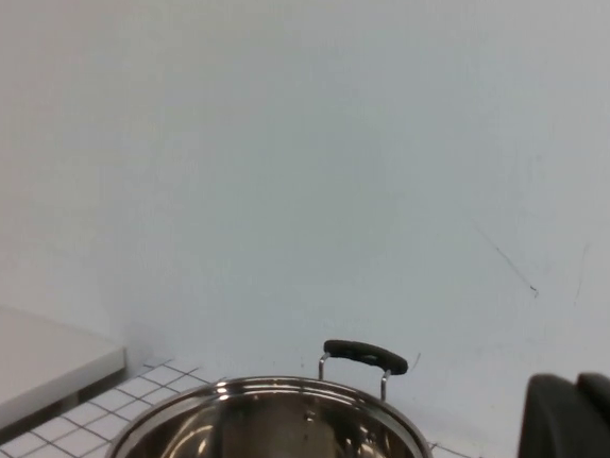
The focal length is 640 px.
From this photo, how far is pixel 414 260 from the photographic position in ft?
2.14

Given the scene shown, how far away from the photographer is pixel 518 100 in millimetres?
567

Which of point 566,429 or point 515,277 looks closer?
point 566,429

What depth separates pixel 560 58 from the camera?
21.34 inches

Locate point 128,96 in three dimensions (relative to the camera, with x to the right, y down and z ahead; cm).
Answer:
(-21.5, -16.1, 79.8)

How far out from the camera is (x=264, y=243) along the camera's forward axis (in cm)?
74.5

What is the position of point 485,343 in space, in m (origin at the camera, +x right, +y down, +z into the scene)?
(0.179, 0.114, 0.636)

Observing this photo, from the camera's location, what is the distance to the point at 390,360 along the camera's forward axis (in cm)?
54.3

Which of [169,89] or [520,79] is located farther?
[169,89]

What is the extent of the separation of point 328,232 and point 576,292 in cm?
25.4

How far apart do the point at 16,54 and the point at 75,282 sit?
31.8 centimetres

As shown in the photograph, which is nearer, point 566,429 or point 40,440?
point 566,429

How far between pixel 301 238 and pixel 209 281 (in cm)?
15.2

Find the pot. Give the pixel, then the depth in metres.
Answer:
(270, 437), 0.548 metres

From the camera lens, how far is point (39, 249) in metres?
0.96

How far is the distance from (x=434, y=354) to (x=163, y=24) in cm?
47.4

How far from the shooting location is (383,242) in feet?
2.18

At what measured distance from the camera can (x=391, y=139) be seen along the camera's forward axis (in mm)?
635
